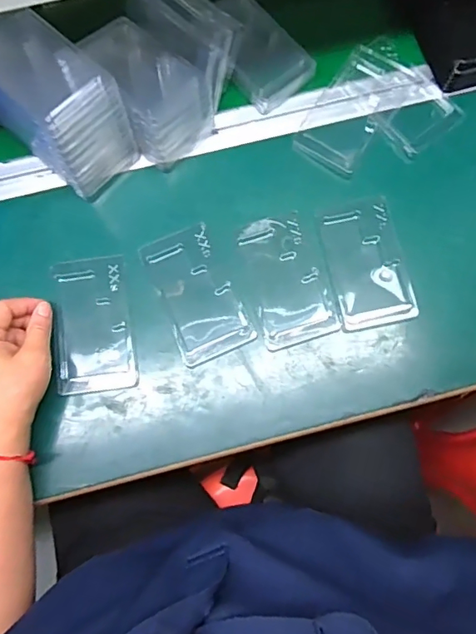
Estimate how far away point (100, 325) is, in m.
0.475
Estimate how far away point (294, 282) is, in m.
0.489
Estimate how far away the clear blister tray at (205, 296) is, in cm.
48.9
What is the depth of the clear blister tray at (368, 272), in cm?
49.6
